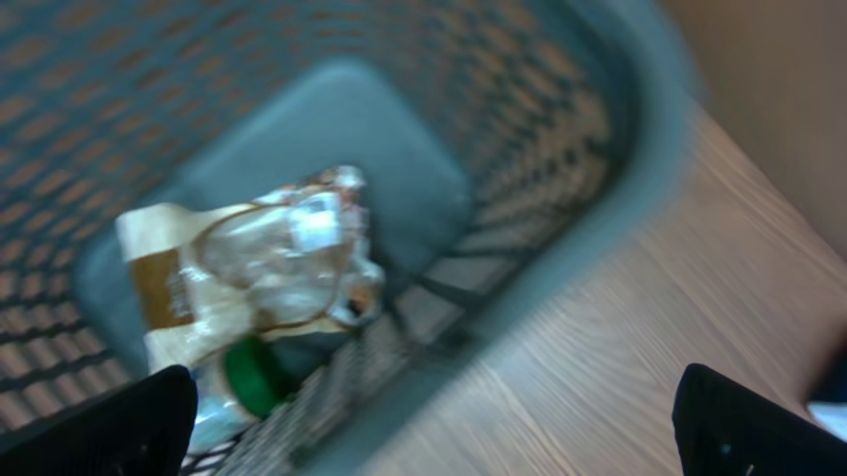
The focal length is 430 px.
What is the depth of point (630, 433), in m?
0.443
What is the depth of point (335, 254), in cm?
38.9
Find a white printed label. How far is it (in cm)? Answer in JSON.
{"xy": [315, 226], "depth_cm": 38.9}
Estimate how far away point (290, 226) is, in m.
0.390
